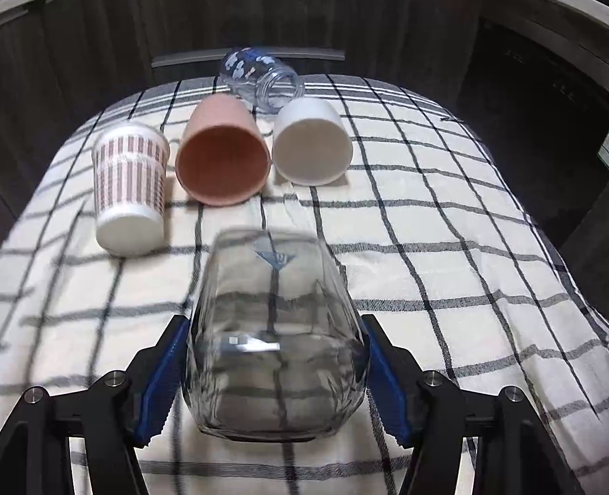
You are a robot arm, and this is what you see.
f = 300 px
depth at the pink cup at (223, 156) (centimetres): 23.7
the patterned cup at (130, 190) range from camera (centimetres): 17.4
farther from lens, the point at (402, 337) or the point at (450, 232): point at (450, 232)
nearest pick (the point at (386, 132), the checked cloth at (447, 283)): checked cloth at (447, 283)
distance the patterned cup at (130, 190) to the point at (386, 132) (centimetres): 28.8
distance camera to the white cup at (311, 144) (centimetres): 23.2
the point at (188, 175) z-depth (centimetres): 21.7
